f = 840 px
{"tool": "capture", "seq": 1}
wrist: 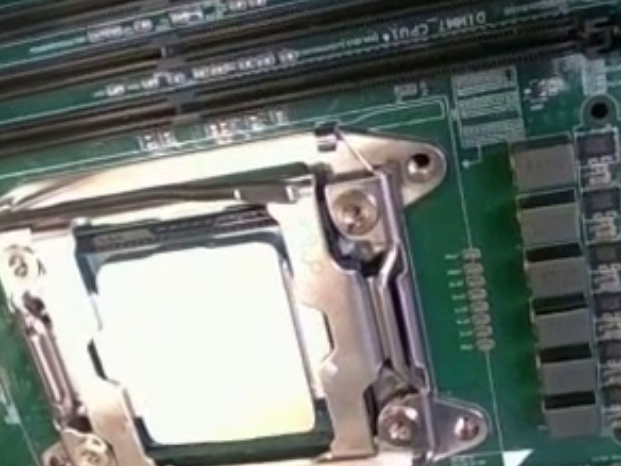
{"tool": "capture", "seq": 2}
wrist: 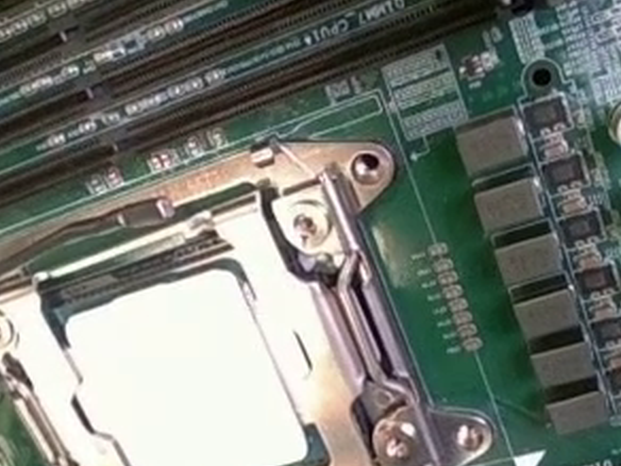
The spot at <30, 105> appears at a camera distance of 0.157m.
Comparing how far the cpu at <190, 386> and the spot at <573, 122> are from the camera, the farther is the cpu at <190, 386>.
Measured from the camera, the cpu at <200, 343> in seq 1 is 0.168m away.
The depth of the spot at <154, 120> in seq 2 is 0.152m.
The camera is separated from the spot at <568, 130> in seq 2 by 0.140m.
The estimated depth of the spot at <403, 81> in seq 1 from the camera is 0.150m.
